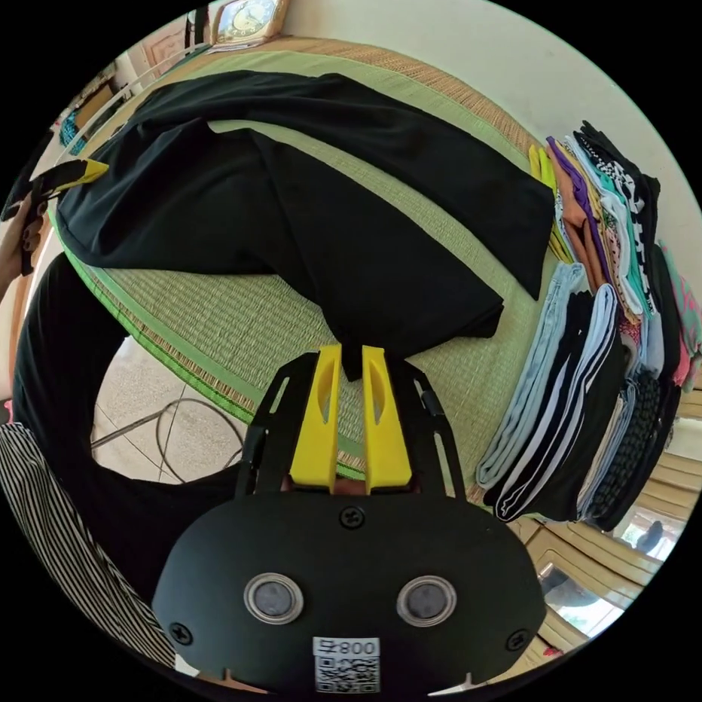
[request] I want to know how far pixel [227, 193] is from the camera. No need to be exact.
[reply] 7 inches
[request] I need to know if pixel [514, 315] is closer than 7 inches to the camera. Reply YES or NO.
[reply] NO
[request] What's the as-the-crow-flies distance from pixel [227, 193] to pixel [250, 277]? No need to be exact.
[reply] 4 inches
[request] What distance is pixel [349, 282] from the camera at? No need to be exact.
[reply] 7 inches
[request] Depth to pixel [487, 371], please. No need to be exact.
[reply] 9 inches
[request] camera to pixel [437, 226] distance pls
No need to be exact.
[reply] 8 inches
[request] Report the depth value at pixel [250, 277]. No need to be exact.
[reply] 7 inches
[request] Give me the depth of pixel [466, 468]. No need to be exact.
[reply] 9 inches
